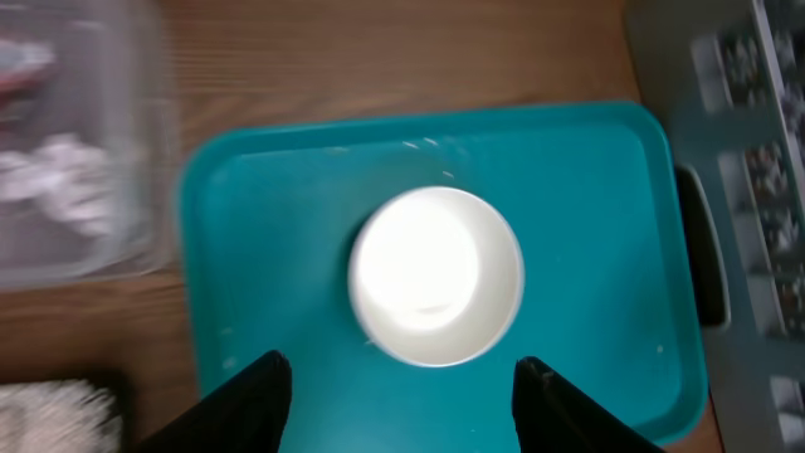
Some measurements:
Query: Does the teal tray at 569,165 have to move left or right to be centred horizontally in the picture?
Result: Left.
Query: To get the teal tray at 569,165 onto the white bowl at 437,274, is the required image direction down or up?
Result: Down.
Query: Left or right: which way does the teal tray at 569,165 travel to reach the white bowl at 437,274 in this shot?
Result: Left.
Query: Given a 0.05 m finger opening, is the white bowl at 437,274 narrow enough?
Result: No.
